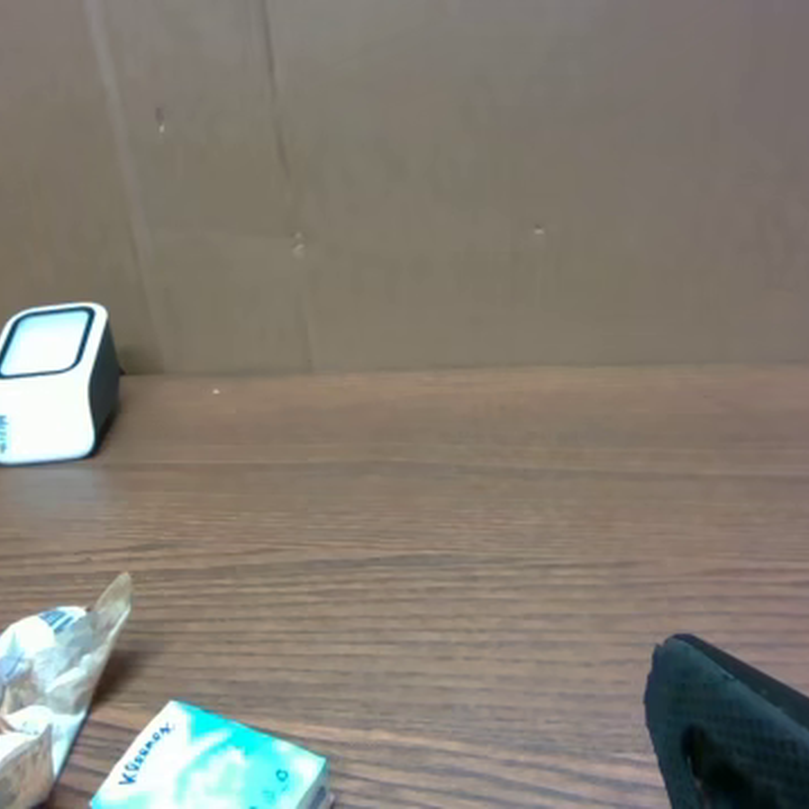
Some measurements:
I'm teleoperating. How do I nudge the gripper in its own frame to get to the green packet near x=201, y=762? left 3.7cm; down 15.9cm; forward 11.4cm
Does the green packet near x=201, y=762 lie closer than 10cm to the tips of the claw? no
